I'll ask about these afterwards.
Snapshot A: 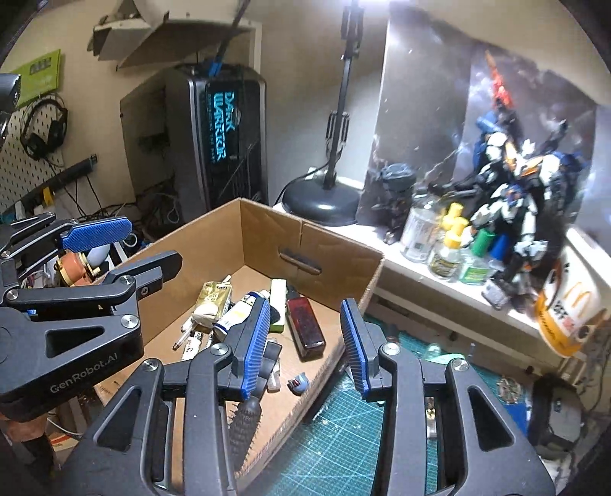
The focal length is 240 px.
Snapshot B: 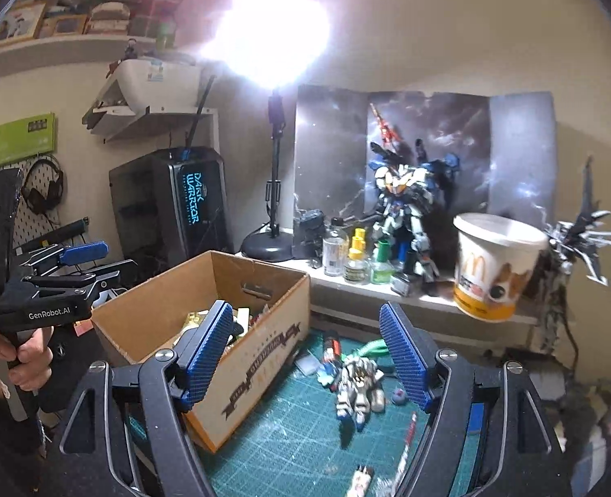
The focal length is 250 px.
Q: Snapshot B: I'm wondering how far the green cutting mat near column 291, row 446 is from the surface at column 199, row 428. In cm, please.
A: 13.7 cm
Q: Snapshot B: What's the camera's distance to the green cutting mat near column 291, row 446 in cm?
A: 28.2 cm
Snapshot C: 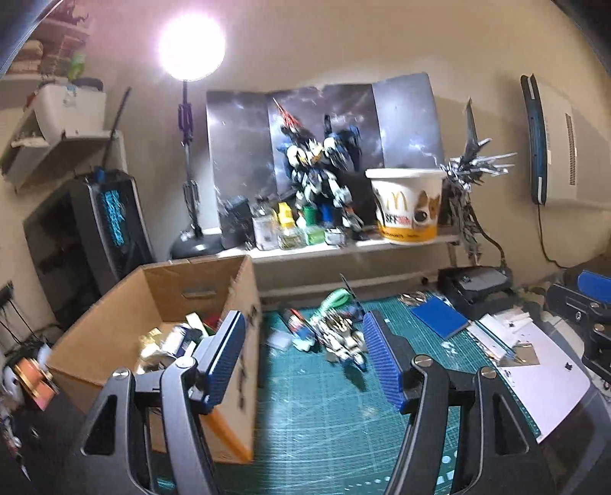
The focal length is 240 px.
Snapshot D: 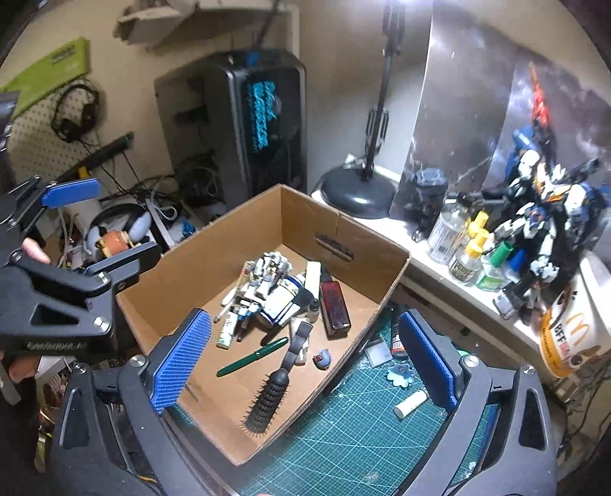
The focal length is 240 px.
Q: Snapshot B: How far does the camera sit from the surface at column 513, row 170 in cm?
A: 34.3 cm
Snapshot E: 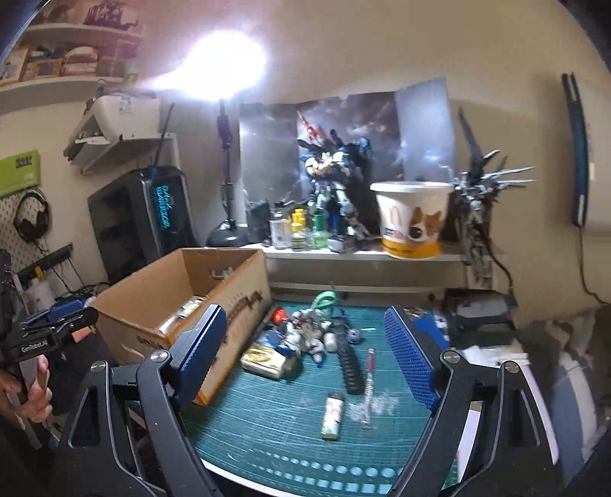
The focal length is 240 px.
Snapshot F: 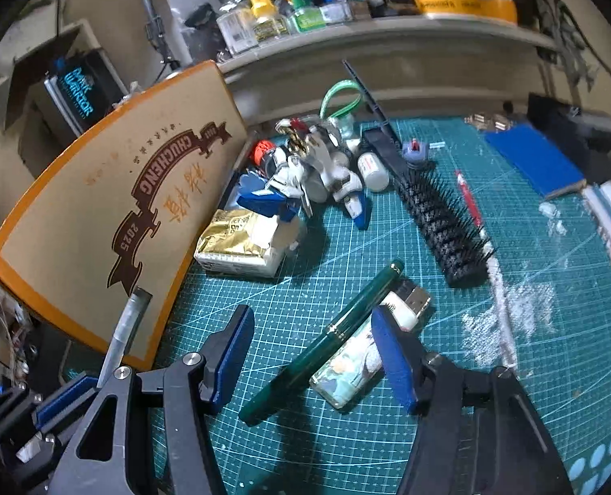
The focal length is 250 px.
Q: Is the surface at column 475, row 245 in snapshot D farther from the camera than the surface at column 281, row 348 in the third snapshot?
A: Nope
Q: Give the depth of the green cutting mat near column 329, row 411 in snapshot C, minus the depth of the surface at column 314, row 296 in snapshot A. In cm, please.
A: -14.8 cm
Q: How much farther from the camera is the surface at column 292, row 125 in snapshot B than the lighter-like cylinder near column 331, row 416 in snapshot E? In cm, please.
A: 30.9 cm
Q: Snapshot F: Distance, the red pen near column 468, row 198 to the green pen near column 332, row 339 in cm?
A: 15.2 cm
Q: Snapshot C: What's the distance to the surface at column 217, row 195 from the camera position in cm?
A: 48.0 cm
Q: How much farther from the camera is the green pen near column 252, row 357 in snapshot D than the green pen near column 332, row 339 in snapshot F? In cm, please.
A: 21.3 cm
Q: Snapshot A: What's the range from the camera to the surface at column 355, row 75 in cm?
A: 36.4 cm
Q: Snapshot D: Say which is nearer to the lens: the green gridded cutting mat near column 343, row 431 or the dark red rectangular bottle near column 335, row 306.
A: The green gridded cutting mat
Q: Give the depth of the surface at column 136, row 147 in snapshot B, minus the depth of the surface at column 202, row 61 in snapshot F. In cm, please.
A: 55.7 cm
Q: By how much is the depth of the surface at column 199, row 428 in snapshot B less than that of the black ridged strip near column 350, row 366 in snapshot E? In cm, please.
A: 12.6 cm
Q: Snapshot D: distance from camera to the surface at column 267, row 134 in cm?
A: 40.9 cm
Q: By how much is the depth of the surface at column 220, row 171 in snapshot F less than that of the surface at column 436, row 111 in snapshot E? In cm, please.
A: 13.3 cm
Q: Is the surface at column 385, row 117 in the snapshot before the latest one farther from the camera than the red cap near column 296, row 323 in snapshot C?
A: Yep
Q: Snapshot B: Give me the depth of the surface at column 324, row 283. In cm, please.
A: 48.4 cm
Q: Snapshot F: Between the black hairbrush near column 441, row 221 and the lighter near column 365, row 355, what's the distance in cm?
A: 10.1 cm
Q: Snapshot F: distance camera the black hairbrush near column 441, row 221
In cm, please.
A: 15.1 cm
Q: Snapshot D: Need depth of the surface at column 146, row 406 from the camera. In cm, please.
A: 4.8 cm
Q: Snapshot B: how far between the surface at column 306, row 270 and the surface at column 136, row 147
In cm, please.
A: 94.3 cm
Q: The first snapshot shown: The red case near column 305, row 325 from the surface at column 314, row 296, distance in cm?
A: 8.4 cm
